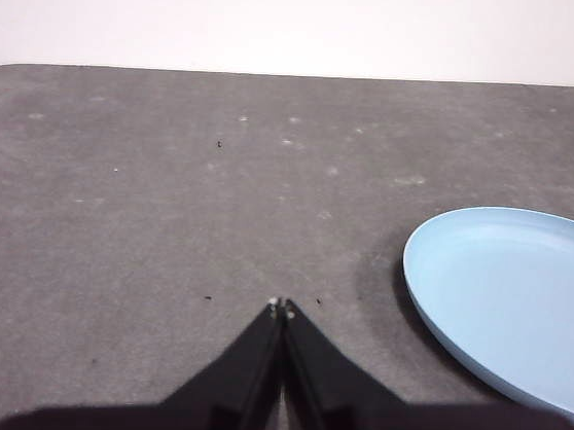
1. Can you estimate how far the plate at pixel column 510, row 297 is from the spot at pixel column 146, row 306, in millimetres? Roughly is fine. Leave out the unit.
243
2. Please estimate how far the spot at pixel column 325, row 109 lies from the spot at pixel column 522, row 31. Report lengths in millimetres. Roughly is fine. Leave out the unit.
385
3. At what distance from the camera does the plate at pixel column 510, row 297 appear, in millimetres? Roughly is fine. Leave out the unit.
321
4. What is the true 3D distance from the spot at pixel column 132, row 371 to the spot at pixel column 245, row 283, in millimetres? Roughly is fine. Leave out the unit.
95
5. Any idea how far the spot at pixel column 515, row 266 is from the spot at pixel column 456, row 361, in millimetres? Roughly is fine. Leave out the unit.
114
